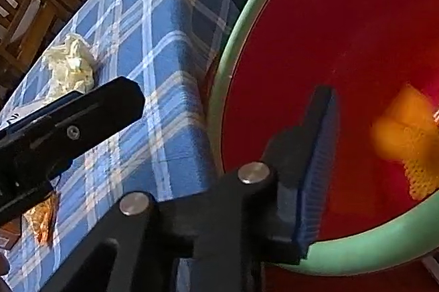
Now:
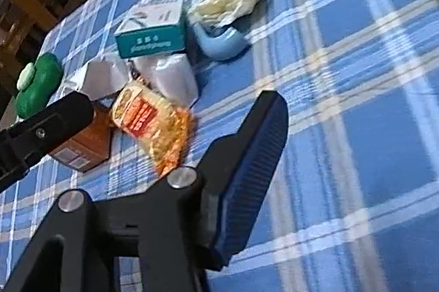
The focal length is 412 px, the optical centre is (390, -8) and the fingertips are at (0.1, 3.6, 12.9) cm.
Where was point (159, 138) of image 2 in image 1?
[34, 212]
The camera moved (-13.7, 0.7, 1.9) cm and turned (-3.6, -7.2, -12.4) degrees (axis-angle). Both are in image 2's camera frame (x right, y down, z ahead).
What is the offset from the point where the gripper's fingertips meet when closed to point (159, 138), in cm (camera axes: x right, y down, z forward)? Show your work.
Same point in image 1: (34, 212)
Lens distortion: too large to triangulate
Estimated depth: about 22.2 cm
Right of the camera: about -14.8 cm
Down from the camera: about 9.4 cm
From the fingertips = (right, down, depth) - fingertips = (-14.8, 9.4, 22.2) - (0.1, 3.6, 12.9) = (-14.9, 5.8, 9.3) cm
Between the fingers? no
